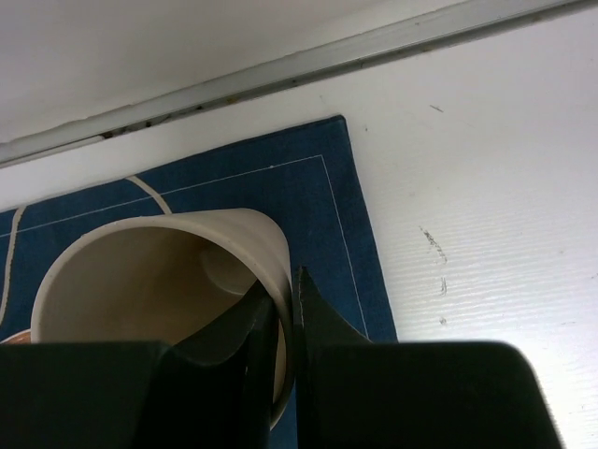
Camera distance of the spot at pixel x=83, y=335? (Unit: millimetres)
Around 130 millimetres

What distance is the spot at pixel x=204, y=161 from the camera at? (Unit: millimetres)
Around 257 millimetres

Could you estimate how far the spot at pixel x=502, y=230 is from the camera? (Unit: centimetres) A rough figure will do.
Around 23 centimetres

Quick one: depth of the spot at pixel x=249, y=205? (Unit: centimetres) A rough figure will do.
Around 25 centimetres

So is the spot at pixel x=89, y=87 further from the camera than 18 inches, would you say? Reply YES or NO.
NO

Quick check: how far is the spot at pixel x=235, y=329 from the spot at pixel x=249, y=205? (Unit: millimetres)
Around 175 millimetres

